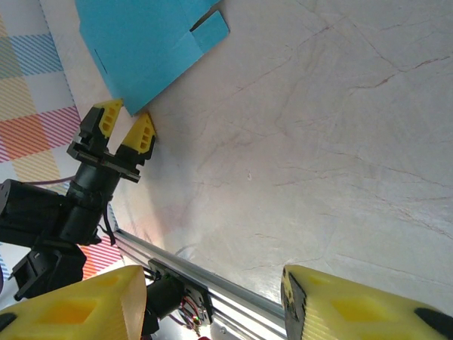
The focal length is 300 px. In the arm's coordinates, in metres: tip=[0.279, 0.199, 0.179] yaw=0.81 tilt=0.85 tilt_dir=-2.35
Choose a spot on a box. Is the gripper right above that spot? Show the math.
Box: pixel (148, 38)
Where the gripper would land: (404, 146)
Gap right in the image ≈ -0.272 m
Gap up in the image ≈ 0.062 m
Image right, in the arm's axes = (cos(yaw), sin(yaw)) = (cos(0.81), sin(0.81)) = (0.689, 0.724)
Image up, in the arm's axes = (-sin(yaw), cos(yaw)) = (-0.724, 0.689)
Move = gap right × image right + gap up × image up = -0.272 × (0.689, 0.724) + 0.062 × (-0.724, 0.689) = (-0.232, -0.154) m
New position = tip + move = (0.279, 0.199) + (-0.232, -0.154) = (0.047, 0.045) m
Length of the move = √((-0.232)² + (-0.154)²) = 0.278 m
Lined up (within 0.02 m)? 0.278 ≥ 0.02, so no
